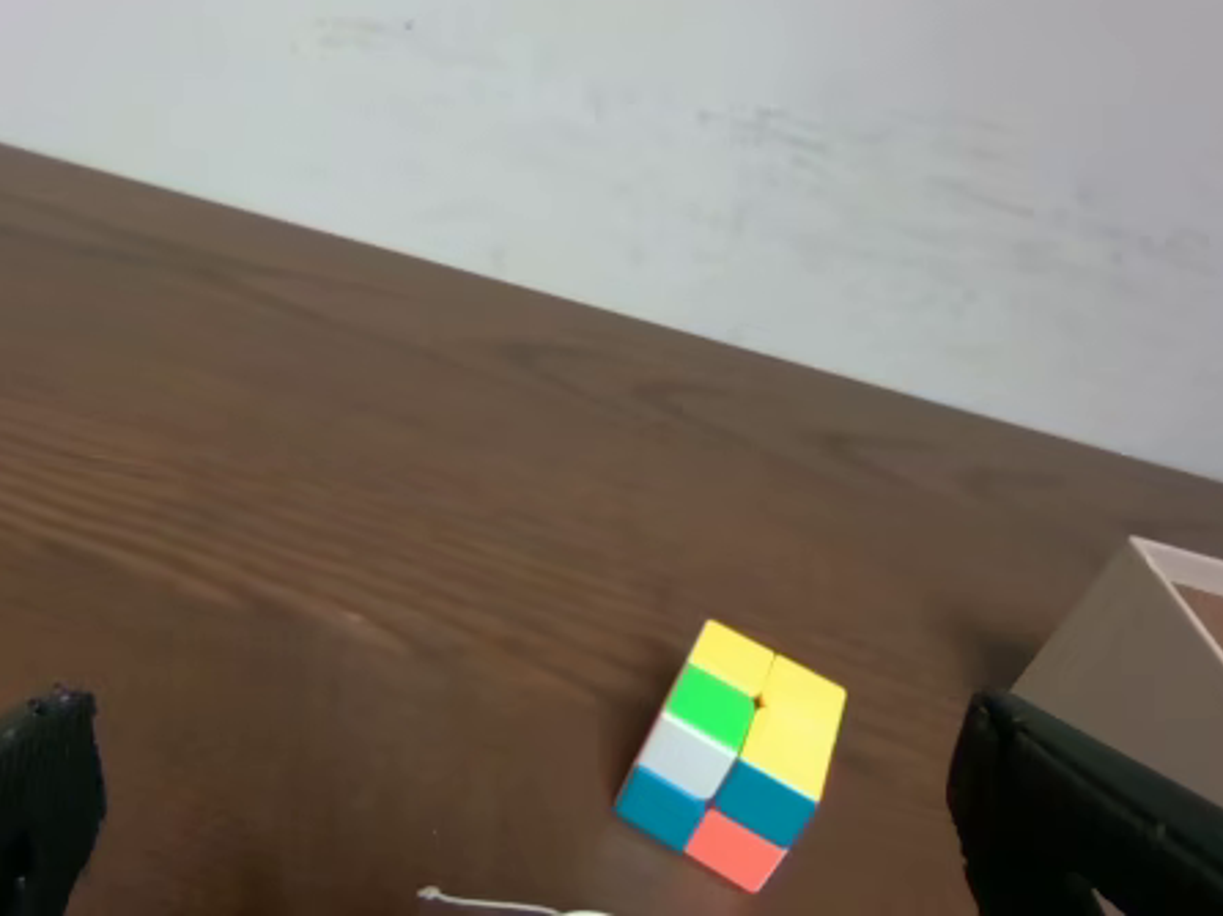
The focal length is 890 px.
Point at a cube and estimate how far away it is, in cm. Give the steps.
Position in the image: (722, 788)
Edge pixels: (692, 853), (789, 659)
Span in pixels = √((789 - 692)² + (853 - 659)²) = 217 px
True span ≈ 6.7 cm
Depth = focal length · true span / span in pixels = 890 · 6.7 / 217 = 27.5 cm
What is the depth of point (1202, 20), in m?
0.49
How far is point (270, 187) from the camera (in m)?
0.62
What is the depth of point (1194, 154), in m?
0.52
